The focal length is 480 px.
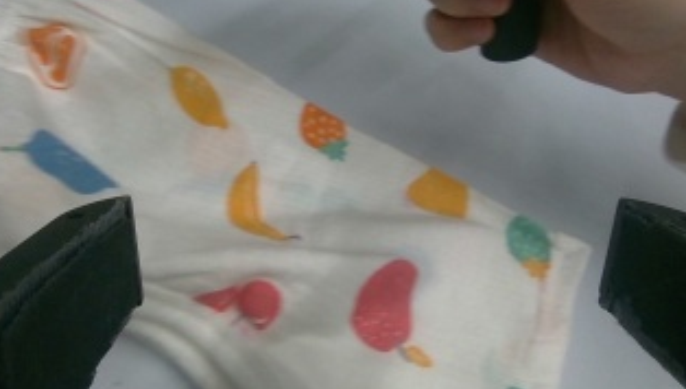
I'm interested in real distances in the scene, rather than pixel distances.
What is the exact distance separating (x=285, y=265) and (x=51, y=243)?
0.115 meters

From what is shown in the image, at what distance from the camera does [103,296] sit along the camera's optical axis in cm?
7.5

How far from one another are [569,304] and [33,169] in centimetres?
22.1

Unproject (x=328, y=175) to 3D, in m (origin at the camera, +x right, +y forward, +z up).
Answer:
(-0.007, 0.214, 0.008)

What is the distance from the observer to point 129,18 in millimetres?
194

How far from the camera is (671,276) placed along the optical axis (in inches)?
3.03

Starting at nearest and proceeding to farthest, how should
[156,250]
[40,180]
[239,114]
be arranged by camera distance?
[40,180] → [156,250] → [239,114]

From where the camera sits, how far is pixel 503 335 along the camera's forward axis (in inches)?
7.83

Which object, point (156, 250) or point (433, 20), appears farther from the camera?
point (433, 20)

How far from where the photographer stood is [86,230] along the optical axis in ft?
0.233

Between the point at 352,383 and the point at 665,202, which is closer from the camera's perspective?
the point at 352,383

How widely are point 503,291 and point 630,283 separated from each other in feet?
0.432

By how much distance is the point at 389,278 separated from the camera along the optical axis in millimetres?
194

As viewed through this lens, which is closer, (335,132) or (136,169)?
(136,169)

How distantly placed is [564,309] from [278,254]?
134 millimetres

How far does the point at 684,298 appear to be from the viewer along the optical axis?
0.075 m

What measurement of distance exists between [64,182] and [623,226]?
0.488 feet

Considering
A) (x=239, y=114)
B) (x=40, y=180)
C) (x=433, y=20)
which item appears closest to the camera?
(x=40, y=180)

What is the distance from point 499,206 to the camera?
23.9 cm

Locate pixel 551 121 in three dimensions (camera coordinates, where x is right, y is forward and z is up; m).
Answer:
(0.131, 0.302, 0.046)

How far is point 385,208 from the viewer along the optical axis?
21.5cm

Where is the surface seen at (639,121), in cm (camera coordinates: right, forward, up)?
(21.0, 34.1, 5.2)
